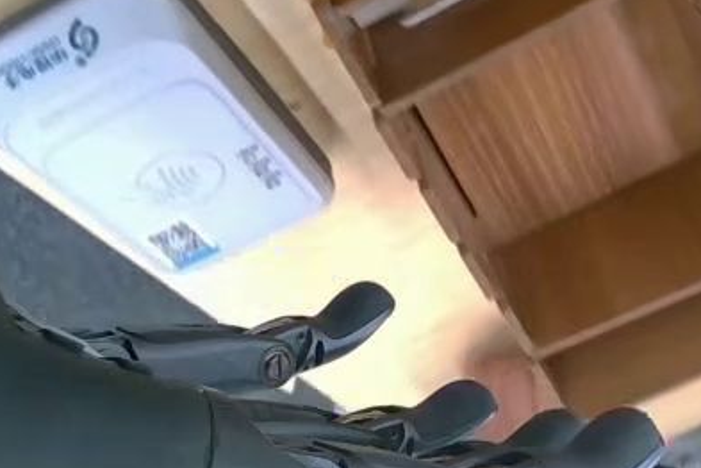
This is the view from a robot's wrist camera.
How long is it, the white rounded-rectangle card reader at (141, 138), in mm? Around 128 millimeters, longest side.
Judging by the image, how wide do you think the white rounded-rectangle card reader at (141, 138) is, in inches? Approximately 3.6 inches.
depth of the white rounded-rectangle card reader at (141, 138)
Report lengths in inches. It's about 11.3 inches away.
